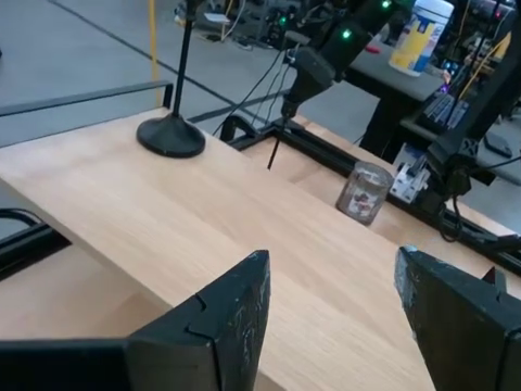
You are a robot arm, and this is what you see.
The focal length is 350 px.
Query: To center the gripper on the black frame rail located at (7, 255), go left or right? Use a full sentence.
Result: To reach the black frame rail located at (7, 255), the hand has to go left.
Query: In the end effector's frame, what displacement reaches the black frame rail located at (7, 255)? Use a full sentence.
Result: The fingertips will meet the black frame rail located at (7, 255) after a gripper-frame move of 30.1cm left, 11.6cm down and 20.8cm forward.
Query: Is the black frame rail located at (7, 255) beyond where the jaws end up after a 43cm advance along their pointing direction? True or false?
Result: false
